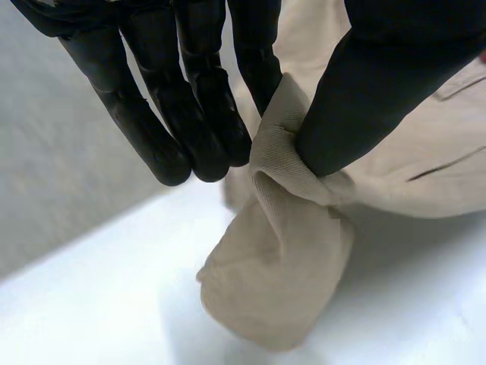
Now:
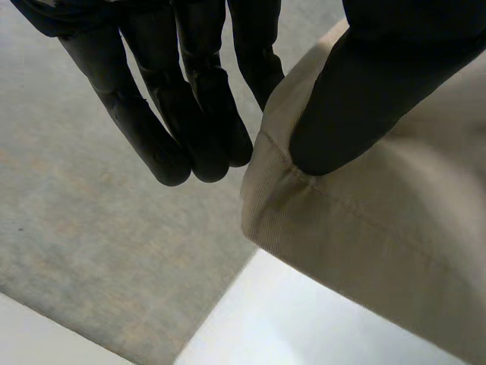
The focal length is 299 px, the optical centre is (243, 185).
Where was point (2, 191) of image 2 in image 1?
out of view
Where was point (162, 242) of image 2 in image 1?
[8, 153]
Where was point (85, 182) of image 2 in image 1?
out of view
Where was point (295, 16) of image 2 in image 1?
out of view
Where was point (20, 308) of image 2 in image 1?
out of view
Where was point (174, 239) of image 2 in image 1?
[27, 157]
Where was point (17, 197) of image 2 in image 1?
out of view
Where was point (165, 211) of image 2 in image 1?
[29, 116]
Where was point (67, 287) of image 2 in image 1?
out of view
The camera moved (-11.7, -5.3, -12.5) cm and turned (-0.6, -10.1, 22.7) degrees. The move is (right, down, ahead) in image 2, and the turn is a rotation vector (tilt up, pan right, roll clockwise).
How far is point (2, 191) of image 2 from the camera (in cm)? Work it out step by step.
Match in image 1: out of view, so can't triangulate
Depth ≈ 60.5 cm
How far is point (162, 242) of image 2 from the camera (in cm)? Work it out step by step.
Match in image 1: (8, 153)
Lens distortion: small
Without the rotation = (8, 153) rotated by (0.6, 10.1, -22.7) degrees = (87, 227)
Shift in x = 87 − 162 = -75 px
Pixels from centre = 87 − 243 = -156 px
Depth = (focal length × move right − pixels from centre × move ahead) ÷ shift = (299 × (-11.7) − (-156) × (-12.5)) ÷ (-75) = (-3498.3 − 1950) ÷ (-75) = -5448.3 ÷ (-75) = 72.6 cm
